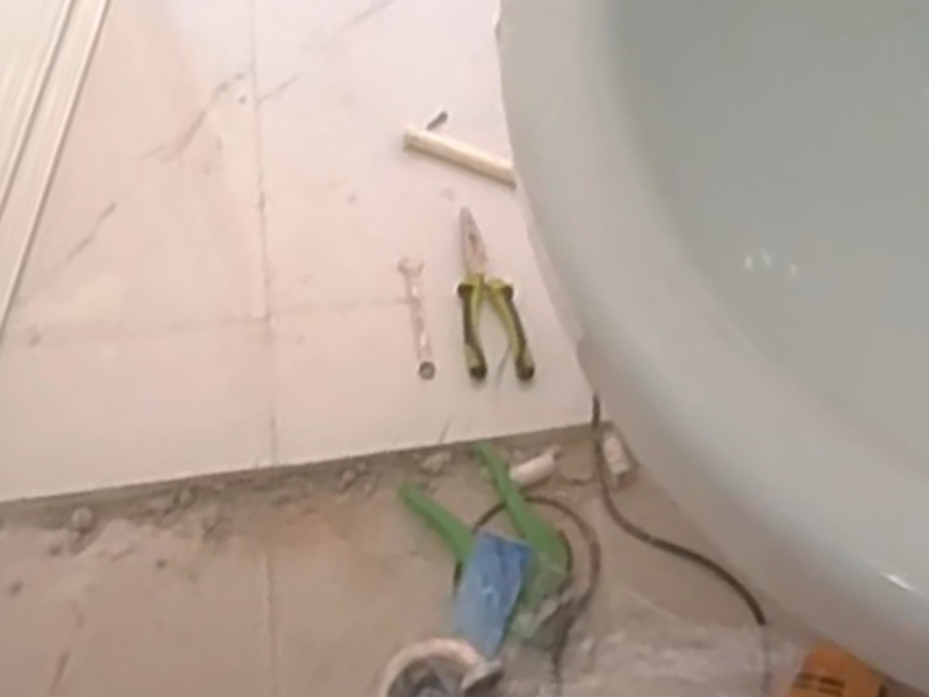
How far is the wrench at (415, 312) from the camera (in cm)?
121.2
